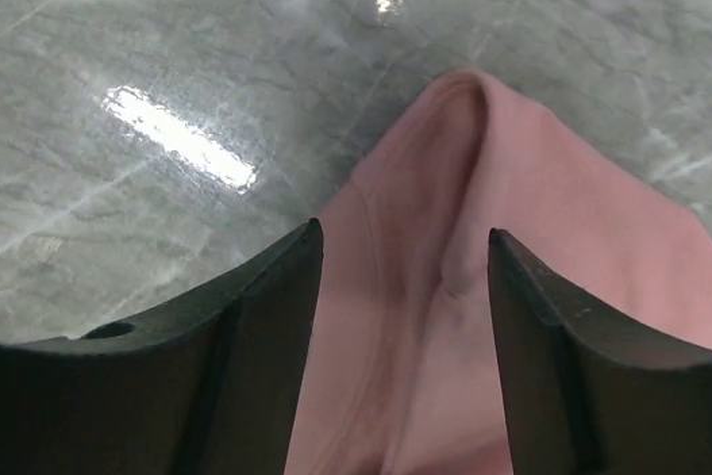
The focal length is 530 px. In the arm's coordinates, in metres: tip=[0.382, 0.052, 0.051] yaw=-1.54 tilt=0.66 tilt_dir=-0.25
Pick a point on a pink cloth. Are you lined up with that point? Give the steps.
Pink cloth: pixel (401, 418)
Where the gripper would land if it went straight down: (388, 202)
Offset right in the picture ~ 0.003 m
Offset up in the picture ~ -0.084 m
Picture right, in the arm's axes = (cos(yaw), sin(yaw)) = (cos(-1.54), sin(-1.54)) = (0.031, -1.000)
Picture up, in the arm's axes = (-sin(yaw), cos(yaw)) = (1.000, 0.031)
Move = offset right * picture right + offset up * picture up = 0.003 * (0.031, -1.000) + (-0.084) * (1.000, 0.031) = (-0.084, -0.006) m
Goal = tip + move = (0.382, 0.052) + (-0.084, -0.006) = (0.298, 0.046) m
Distance to move = sqrt((-0.084)**2 + (-0.006)**2) = 0.084 m
Lined up (within 0.02 m)? 0.084 >= 0.02, so no
